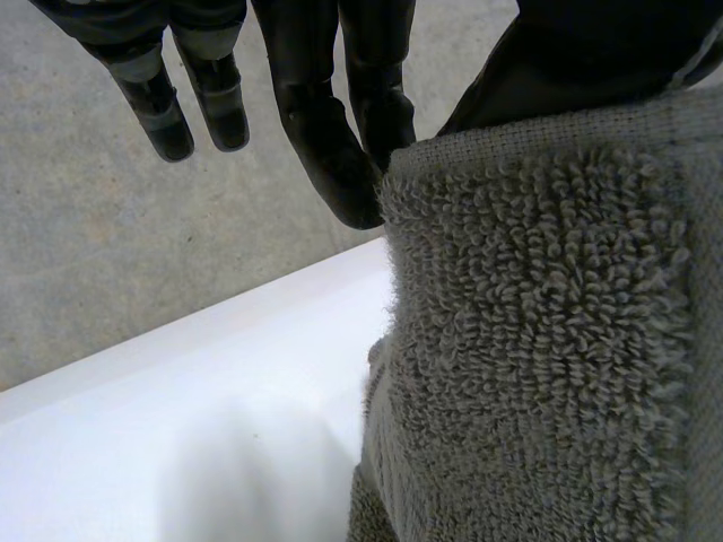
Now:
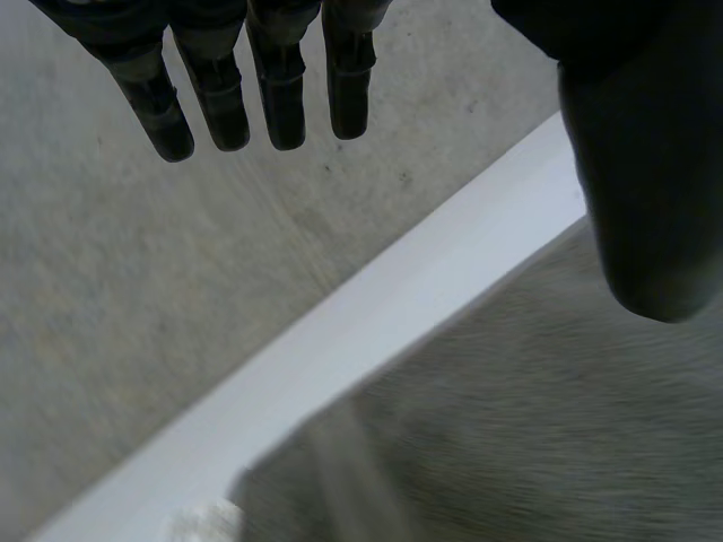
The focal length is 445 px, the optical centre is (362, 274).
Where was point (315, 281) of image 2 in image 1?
[330, 238]
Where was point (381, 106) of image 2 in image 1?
[433, 100]
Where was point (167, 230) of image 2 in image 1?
[217, 157]
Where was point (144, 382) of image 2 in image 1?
[163, 278]
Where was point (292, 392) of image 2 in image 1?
[282, 318]
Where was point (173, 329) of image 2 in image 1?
[199, 241]
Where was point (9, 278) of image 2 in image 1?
[80, 159]
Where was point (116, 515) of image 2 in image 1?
[117, 372]
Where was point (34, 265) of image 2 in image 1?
[102, 155]
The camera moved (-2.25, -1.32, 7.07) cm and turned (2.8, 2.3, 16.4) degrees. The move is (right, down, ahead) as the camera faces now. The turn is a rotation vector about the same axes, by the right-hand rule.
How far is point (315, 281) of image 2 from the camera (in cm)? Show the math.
Same point in image 1: (330, 238)
Lens distortion: small
Without the rotation = (330, 238) rotated by (-2.8, -2.3, -16.4) degrees = (307, 272)
Disparity in y = 272 − 281 = -9 px, too small to triangulate
Estimated depth ≈ 63.4 cm
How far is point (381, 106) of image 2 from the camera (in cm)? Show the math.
Same point in image 1: (433, 100)
Lens distortion: small
Without the rotation = (433, 100) rotated by (-2.8, -2.3, -16.4) degrees = (366, 115)
Disparity in x = 366 − 381 = -15 px
Pixels from centre = 366 − 362 = 4 px
Depth = (focal length × move right − pixels from centre × move ahead) / disparity = (445 × (-2.25) − 4 × 7.07) / (-15) = (-1001.25 − 28.28) / (-15) = -1029.53 / (-15) = 68.6 cm
